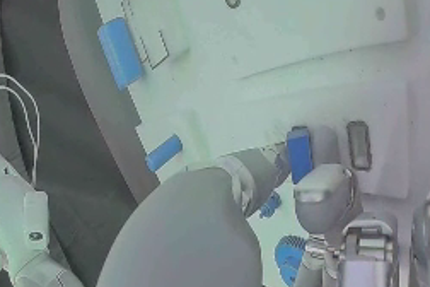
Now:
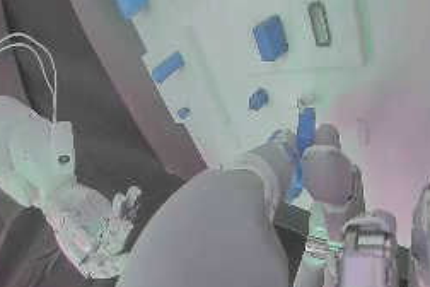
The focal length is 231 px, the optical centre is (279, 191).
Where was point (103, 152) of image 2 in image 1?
[91, 207]
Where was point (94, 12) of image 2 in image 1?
[89, 67]
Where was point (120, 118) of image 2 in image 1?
[110, 173]
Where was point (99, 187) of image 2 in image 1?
[85, 241]
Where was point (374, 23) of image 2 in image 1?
[425, 152]
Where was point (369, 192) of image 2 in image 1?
out of view
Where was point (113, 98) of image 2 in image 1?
[104, 152]
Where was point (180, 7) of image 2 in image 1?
[181, 88]
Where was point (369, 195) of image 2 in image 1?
out of view
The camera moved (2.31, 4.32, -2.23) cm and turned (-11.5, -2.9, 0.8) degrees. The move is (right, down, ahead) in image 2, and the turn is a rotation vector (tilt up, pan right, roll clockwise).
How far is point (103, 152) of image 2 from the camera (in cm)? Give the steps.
In image 1: (91, 207)
Lens distortion: too large to triangulate
Depth ≈ 99.3 cm
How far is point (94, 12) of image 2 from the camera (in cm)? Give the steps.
In image 1: (89, 67)
Lens distortion: too large to triangulate
Depth ≈ 36.6 cm
